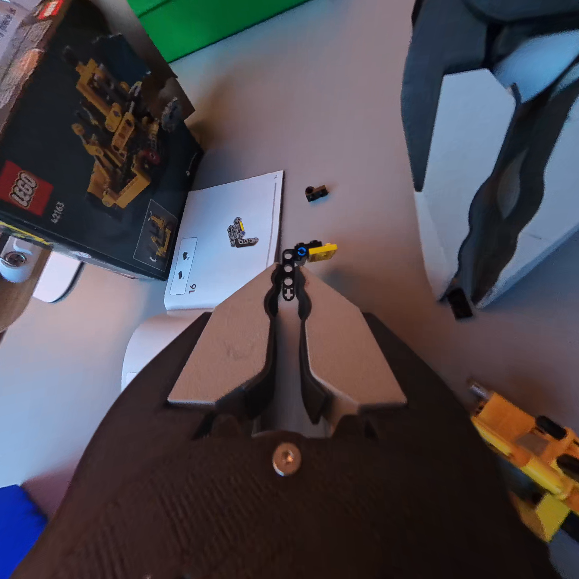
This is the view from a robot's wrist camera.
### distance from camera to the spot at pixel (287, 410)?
About 153 millimetres.

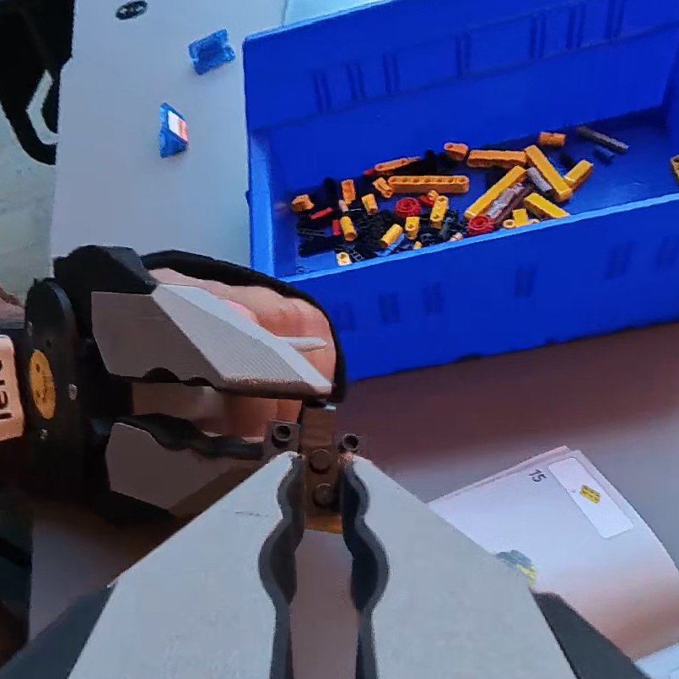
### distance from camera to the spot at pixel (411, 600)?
About 88 millimetres.

